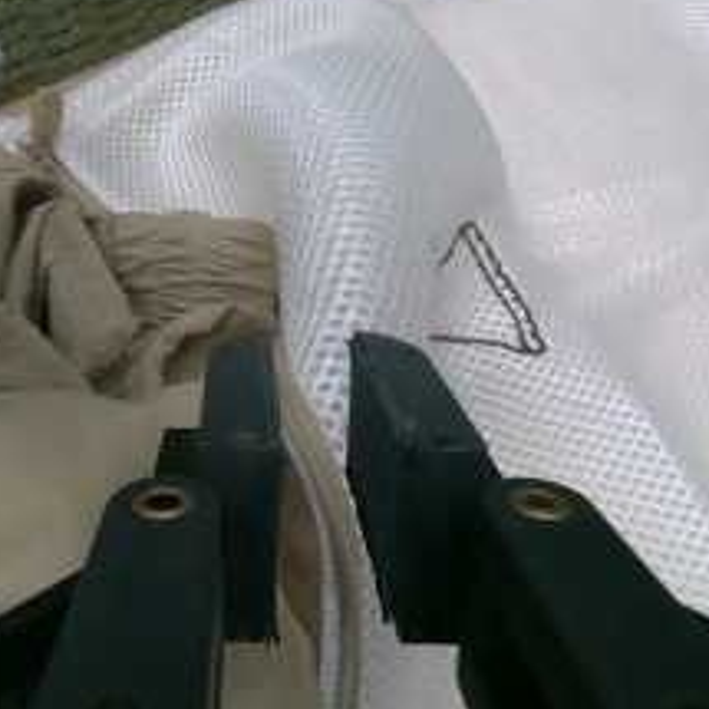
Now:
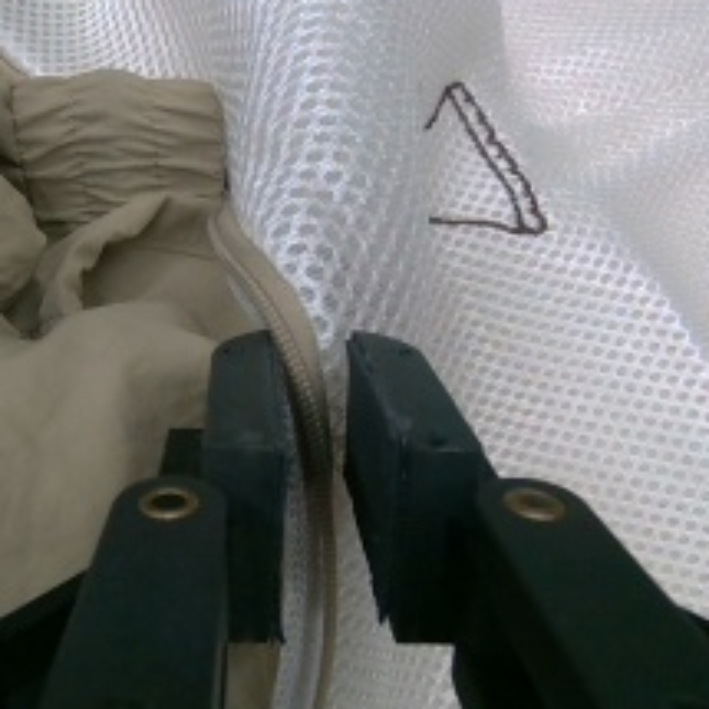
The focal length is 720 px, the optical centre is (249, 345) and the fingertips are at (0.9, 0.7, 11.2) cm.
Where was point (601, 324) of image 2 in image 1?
[591, 434]
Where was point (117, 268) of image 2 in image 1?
[191, 359]
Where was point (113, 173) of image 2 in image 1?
[188, 285]
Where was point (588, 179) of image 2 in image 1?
[578, 307]
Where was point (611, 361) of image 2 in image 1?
[599, 466]
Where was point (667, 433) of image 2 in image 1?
[647, 531]
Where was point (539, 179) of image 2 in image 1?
[538, 308]
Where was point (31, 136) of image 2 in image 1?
[125, 254]
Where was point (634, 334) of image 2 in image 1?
[619, 444]
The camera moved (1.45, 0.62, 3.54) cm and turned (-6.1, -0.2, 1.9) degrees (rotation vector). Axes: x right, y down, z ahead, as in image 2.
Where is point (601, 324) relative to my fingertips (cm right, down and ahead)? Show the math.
Match in image 1: (591, 434)
Lens distortion: small
With the camera's turn undone = (591, 434) rotated by (6.1, 0.2, -1.9) degrees = (593, 346)
Parallax in y = 346 − 324 = 22 px
Pixels from centre = 346 − 345 = 1 px
Depth = (focal length × move down − pixels from centre × move ahead) / parallax = (720 × 0.62 − 1 × 3.54) / 22 = (446.4 − 3.54) / 22 = 442.86 / 22 = 20.1 cm
Right of the camera = (x − centre x) × depth / focal length = (601 − 249) × 20.1 / 720 = 9.8 cm
Down from the camera = (y − centre y) × depth / focal length = (324 − 345) × 20.1 / 720 = -0.6 cm
Offset = (right, down, depth) − fingertips = (9.8, -0.6, 20.1) − (0.9, 0.7, 11.2) = (8.9, -1.3, 8.9) cm
Between the fingers? no
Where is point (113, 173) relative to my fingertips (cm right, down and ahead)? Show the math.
Match in image 1: (188, 285)
Lens distortion: small
With the camera's turn undone = (188, 285) rotated by (6.1, 0.2, -1.9) degrees = (186, 209)
Parallax in x = 186 − 113 = 73 px
Pixels from centre = 186 − 249 = -63 px
Depth = (focal length × move right − pixels from centre × move ahead) / parallax = (720 × 1.45 − (-63) × 3.54) / 73 = (1044 − (-223.02)) / 73 = 1267.02 / 73 = 17.4 cm
Right of the camera = (x − centre x) × depth / focal length = (113 − 249) × 17.4 / 720 = -3.3 cm
Down from the camera = (y − centre y) × depth / focal length = (173 − 345) × 17.4 / 720 = -4.2 cm
Offset = (right, down, depth) − fingertips = (-3.3, -4.2, 17.4) − (0.9, 0.7, 11.2) = (-4.2, -4.9, 6.2) cm
Between the fingers? no
